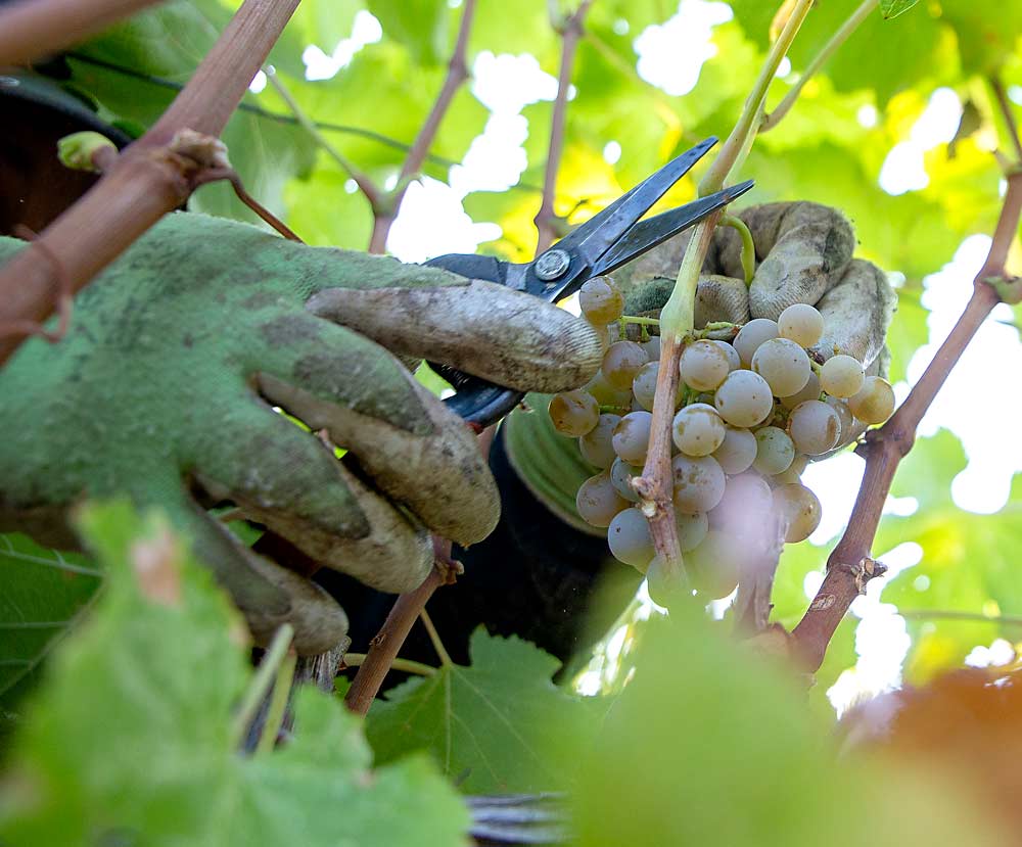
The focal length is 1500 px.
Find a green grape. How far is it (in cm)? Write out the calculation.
Location: (631, 538)
Edge pixels: (622, 509), (641, 570)
Size in the image = sqrt((641 - 622)**2 + (570 - 509)**2) = 64 px
True size ~ 1.9 cm
Distance from the camera = focal length * true size / size in the image = 1500 * 1.9 / 64 = 44.5 cm
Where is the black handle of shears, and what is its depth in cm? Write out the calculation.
Location: (469, 386)
Edge pixels: (469, 255), (479, 425)
Size in the image = sqrt((479 - 469)**2 + (425 - 255)**2) = 170 px
True size ~ 4.9 cm
Distance from the camera = focal length * true size / size in the image = 1500 * 4.9 / 170 = 43.2 cm
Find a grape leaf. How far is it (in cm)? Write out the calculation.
Location: (486, 719)
Edge pixels: (368, 719), (593, 721)
Size in the image = sqrt((593 - 368)**2 + (721 - 719)**2) = 225 px
True size ~ 8.0 cm
Distance from the camera = focal length * true size / size in the image = 1500 * 8.0 / 225 = 53.3 cm
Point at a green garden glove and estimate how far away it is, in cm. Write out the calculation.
Location: (778, 277)
Edge pixels: (618, 271), (894, 295)
Size in the image = sqrt((894 - 618)**2 + (295 - 271)**2) = 277 px
True size ~ 10.1 cm
Distance from the camera = focal length * true size / size in the image = 1500 * 10.1 / 277 = 54.7 cm
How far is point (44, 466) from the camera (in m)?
0.362
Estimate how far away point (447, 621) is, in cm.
65.4
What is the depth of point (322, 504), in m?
0.377
